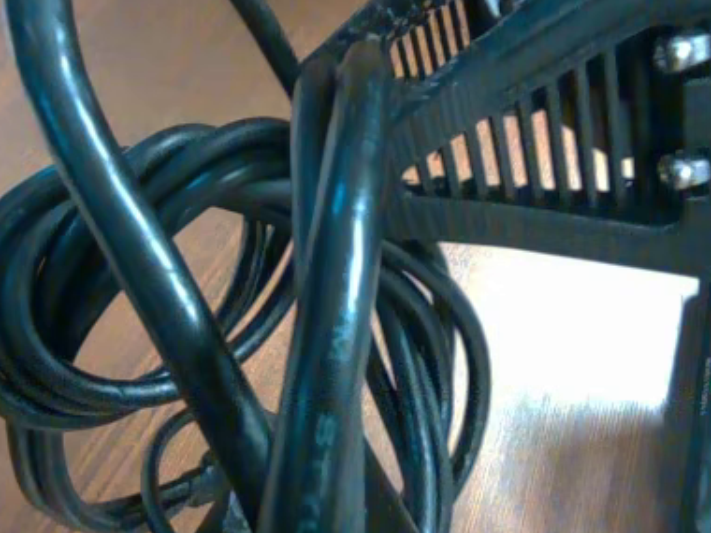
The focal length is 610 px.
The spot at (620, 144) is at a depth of 0.115 m.
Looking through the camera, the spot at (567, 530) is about 0.392 m away.
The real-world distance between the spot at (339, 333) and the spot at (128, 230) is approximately 0.032 m.
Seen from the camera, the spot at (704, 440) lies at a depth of 0.401 m.
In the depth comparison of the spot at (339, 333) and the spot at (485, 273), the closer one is the spot at (339, 333).
